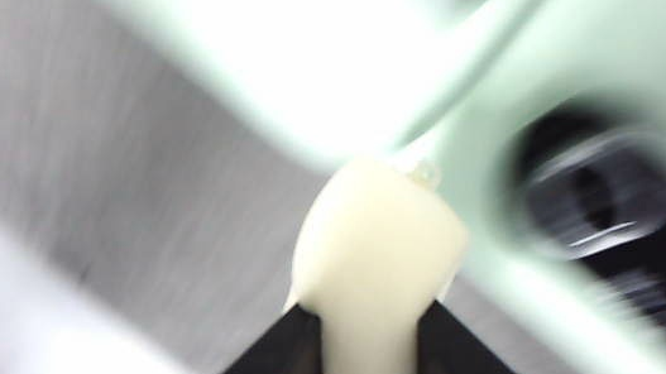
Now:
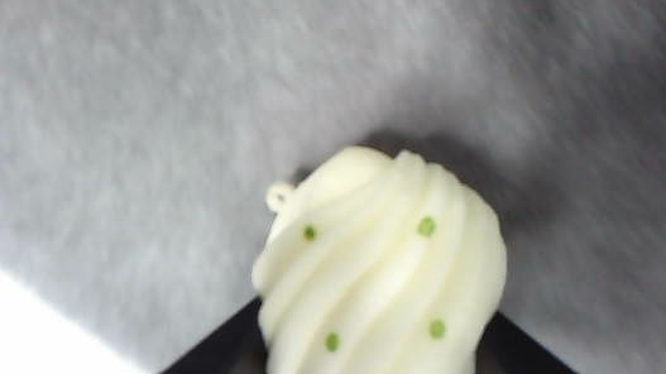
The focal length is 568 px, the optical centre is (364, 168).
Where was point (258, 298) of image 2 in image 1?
on the gripper
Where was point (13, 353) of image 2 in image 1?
out of view
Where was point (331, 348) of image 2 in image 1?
out of view
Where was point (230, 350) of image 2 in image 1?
on the gripper
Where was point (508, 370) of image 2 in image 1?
on the gripper
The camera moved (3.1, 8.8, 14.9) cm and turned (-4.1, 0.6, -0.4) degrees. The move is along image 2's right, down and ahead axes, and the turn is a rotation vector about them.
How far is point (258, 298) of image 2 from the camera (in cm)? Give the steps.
Same point in image 1: it moves with the camera, so can't triangulate
Depth ≈ 11.3 cm
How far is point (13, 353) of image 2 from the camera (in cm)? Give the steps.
Same point in image 1: out of view, so can't triangulate
Depth ≈ 14.8 cm
